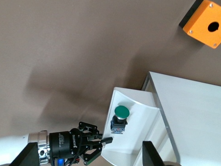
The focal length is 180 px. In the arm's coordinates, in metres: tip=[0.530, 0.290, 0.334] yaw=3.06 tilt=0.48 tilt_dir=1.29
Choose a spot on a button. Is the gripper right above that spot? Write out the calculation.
Button: pixel (120, 115)
Going straight down, the gripper lands at: (109, 30)
Gap right in the picture ≈ 0.036 m
Gap up in the picture ≈ -0.177 m
Picture right, in the arm's axes = (cos(yaw), sin(yaw)) = (cos(3.06), sin(3.06)) = (-0.997, 0.082)
Picture up, in the arm's axes = (-sin(yaw), cos(yaw)) = (-0.082, -0.997)
Move = gap right × picture right + gap up × picture up = 0.036 × (-0.997, 0.082) + (-0.177) × (-0.082, -0.997) = (-0.021, 0.179) m
Target = tip + move = (0.530, 0.290) + (-0.021, 0.179) = (0.509, 0.469) m
Distance to move = √((-0.021)² + 0.179²) = 0.180 m
Lined up (within 0.02 m)? 0.180 ≥ 0.02, so no
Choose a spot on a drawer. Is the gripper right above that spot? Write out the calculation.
Drawer: pixel (138, 141)
Going straight down, the gripper lands at: (109, 30)
Gap right in the picture ≈ 0.097 m
Gap up in the picture ≈ -0.311 m
Picture right, in the arm's axes = (cos(yaw), sin(yaw)) = (cos(3.06), sin(3.06)) = (-0.997, 0.082)
Picture up, in the arm's axes = (-sin(yaw), cos(yaw)) = (-0.082, -0.997)
Move = gap right × picture right + gap up × picture up = 0.097 × (-0.997, 0.082) + (-0.311) × (-0.082, -0.997) = (-0.071, 0.318) m
Target = tip + move = (0.530, 0.290) + (-0.071, 0.318) = (0.459, 0.608) m
Distance to move = √((-0.071)² + 0.318²) = 0.326 m
Lined up (within 0.02 m)? 0.326 ≥ 0.02, so no
